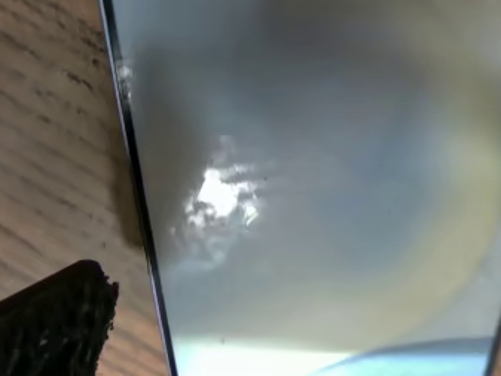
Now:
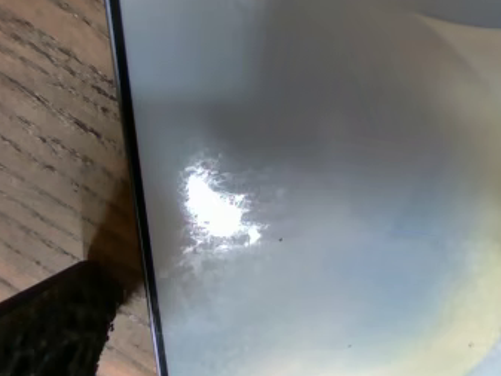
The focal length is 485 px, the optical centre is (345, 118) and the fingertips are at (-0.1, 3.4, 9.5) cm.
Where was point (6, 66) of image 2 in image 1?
[0, 21]
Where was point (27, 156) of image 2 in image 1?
[24, 110]
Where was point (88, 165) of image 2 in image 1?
[82, 116]
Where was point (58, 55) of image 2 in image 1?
[48, 10]
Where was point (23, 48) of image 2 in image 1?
[14, 3]
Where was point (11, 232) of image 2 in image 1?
[12, 184]
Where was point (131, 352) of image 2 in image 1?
[132, 298]
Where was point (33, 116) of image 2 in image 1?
[28, 70]
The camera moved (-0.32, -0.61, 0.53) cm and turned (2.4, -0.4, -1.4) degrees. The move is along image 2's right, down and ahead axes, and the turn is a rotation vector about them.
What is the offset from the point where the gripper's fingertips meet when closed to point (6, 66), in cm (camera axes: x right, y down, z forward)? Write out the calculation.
In image 1: (0, 21)
Lens distortion: small
Corrected for the turn = (0, 21) rotated by (-2.4, 0.4, 1.4) degrees = (10, 34)
Disparity in y = 34 - 66 = -32 px
Pixels from centre = 34 - 118 = -84 px
Depth = (focal length * move down - pixels from centre * move ahead) / disparity = (485 * (-0.61) - (-84) * 0.53) / (-32) = (-295.85 - (-44.52)) / (-32) = -251.33 / (-32) = 7.9 cm
Right of the camera = (x - centre x) * depth / focal length = (6 - 345) * 7.9 / 485 = -5.5 cm
Down from the camera = (y - centre y) * depth / focal length = (66 - 118) * 7.9 / 485 = -0.8 cm
From the fingertips = (right, down, depth) - fingertips = (-5.5, -0.8, 7.9) - (-0.1, 3.4, 9.5) = (-5.4, -4.2, -1.6) cm
Between the fingers? no
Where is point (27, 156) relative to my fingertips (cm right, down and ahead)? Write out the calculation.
In image 1: (24, 110)
Lens distortion: small
Corrected for the turn = (24, 110) rotated by (-2.4, 0.4, 1.4) degrees = (29, 123)
Disparity in y = 123 - 156 = -33 px
Pixels from centre = 123 - 118 = 5 px
Depth = (focal length * move down - pixels from centre * move ahead) / disparity = (485 * (-0.61) - 5 * 0.53) / (-33) = (-295.85 - 2.65) / (-33) = -298.5 / (-33) = 9.0 cm
Right of the camera = (x - centre x) * depth / focal length = (27 - 345) * 9.0 / 485 = -5.9 cm
Down from the camera = (y - centre y) * depth / focal length = (156 - 118) * 9.0 / 485 = 0.7 cm
From the fingertips = (right, down, depth) - fingertips = (-5.9, 0.7, 9.0) - (-0.1, 3.4, 9.5) = (-5.8, -2.7, -0.5) cm
Between the fingers? no
